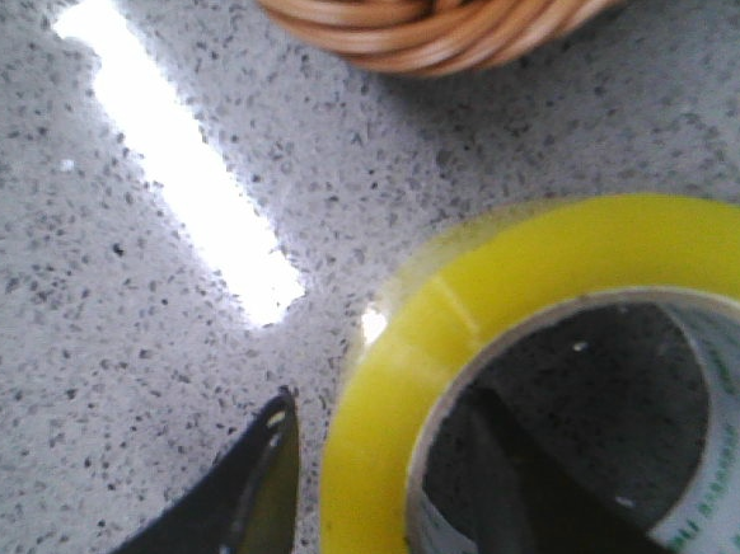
- The tape located at (507,273) sideways from the fingers: how far?
[A] left: 0.8 inches
[B] right: 0.8 inches
- B
- Is the tape located at (507,273) higher or lower than the gripper's aim point in the wrist camera, and by what distance?
[A] down: 1.4 inches
[B] up: 1.4 inches
- B
